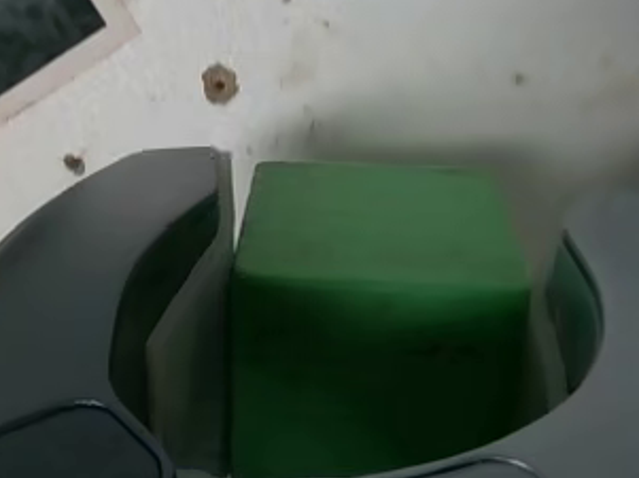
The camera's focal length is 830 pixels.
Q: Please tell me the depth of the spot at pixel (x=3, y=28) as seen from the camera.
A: 17.1 cm
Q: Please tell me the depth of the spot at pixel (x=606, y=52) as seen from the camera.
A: 16.8 cm
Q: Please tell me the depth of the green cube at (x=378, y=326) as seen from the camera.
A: 10.8 cm
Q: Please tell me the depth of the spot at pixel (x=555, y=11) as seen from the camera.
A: 16.5 cm
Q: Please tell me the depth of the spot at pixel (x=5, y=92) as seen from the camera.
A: 17.7 cm
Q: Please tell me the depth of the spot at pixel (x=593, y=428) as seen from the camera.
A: 7.1 cm
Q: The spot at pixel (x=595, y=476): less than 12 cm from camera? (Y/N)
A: Y
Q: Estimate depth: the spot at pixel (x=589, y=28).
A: 16.7 cm
